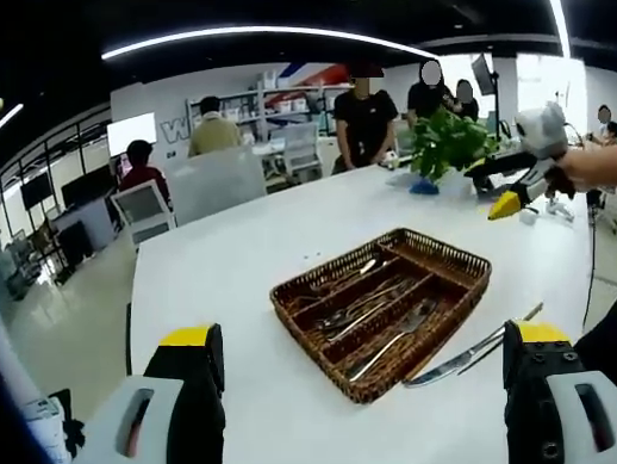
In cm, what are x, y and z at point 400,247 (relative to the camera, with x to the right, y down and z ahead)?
(21.9, 3.8, 57.1)

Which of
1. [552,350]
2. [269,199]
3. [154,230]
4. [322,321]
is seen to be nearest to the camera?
[552,350]

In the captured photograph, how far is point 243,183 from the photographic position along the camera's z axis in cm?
114.4

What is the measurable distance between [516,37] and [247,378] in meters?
5.380

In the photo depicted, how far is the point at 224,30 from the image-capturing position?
2571 millimetres

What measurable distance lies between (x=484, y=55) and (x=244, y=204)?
2.057 meters

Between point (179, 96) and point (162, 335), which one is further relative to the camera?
point (179, 96)

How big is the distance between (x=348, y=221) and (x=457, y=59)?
5.527 m

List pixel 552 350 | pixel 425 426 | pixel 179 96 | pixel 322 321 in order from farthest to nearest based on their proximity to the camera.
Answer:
pixel 179 96, pixel 322 321, pixel 425 426, pixel 552 350

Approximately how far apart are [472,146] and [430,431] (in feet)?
2.470

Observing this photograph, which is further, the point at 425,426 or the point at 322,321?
the point at 322,321

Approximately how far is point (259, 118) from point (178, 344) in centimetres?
528.2

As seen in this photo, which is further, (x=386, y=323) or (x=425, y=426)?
(x=386, y=323)

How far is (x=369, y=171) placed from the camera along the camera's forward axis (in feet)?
4.301

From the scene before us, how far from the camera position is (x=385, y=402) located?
259mm

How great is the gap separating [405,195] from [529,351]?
911mm

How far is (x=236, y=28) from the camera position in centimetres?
260.1

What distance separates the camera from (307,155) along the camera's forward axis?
281.6 cm

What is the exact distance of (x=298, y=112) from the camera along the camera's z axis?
490.1 centimetres

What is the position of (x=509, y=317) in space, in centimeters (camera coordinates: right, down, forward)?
(33.4, 15.6, 31.0)

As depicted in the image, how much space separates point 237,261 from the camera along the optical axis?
648 mm

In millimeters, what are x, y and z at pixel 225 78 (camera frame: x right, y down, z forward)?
(-1839, -3049, 4255)

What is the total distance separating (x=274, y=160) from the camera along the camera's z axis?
295.2 cm
